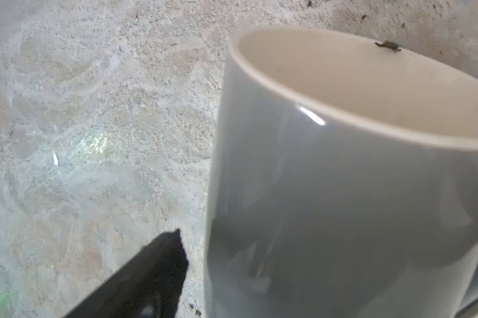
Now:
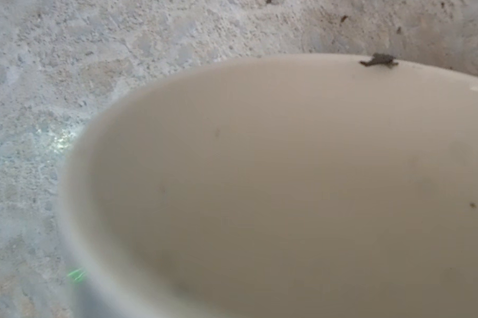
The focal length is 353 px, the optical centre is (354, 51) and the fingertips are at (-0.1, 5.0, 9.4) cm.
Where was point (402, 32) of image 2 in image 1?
[405, 26]
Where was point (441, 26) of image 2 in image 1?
[433, 22]
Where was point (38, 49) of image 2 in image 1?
[135, 41]
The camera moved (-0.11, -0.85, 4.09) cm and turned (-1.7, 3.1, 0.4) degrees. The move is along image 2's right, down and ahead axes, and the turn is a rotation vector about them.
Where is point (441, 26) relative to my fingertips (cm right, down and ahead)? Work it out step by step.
Same point in image 1: (433, 22)
Lens distortion: small
Without the rotation = (433, 22) rotated by (1.7, -3.1, -0.4) degrees = (413, 11)
Disparity in x = 413 - 441 = -28 px
Pixels from centre = 413 - 354 = 59 px
Depth = (focal length × move right - pixels from centre × move ahead) / disparity = (353 × (-0.11) - 59 × 4.09) / (-28) = (-38.83 - 241.31) / (-28) = -280.14 / (-28) = 10.0 cm
Right of the camera = (x - centre x) × depth / focal length = (441 - 354) × 10.0 / 353 = 2.5 cm
Down from the camera = (y - centre y) × depth / focal length = (26 - 51) × 10.0 / 353 = -0.7 cm
From the fingertips = (right, down, depth) - fingertips = (2.5, -0.7, 10.0) - (-0.1, 5.0, 9.4) = (2.6, -5.7, 0.6) cm
Between the fingers? no
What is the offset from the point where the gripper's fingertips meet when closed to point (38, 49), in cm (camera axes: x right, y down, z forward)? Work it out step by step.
Same point in image 1: (135, 41)
Lens distortion: small
Without the rotation = (135, 41) rotated by (1.7, -3.1, -0.4) degrees = (107, 32)
Disparity in x = 107 - 38 = 69 px
Pixels from centre = 107 - 354 = -247 px
Depth = (focal length × move right - pixels from centre × move ahead) / disparity = (353 × (-0.11) - (-247) × 4.09) / 69 = (-38.83 - (-1010.23)) / 69 = 971.4 / 69 = 14.1 cm
Right of the camera = (x - centre x) × depth / focal length = (38 - 354) × 14.1 / 353 = -12.6 cm
Down from the camera = (y - centre y) × depth / focal length = (49 - 51) × 14.1 / 353 = -0.1 cm
From the fingertips = (right, down, depth) - fingertips = (-12.6, -0.1, 14.1) - (-0.1, 5.0, 9.4) = (-12.5, -5.1, 4.7) cm
Between the fingers? no
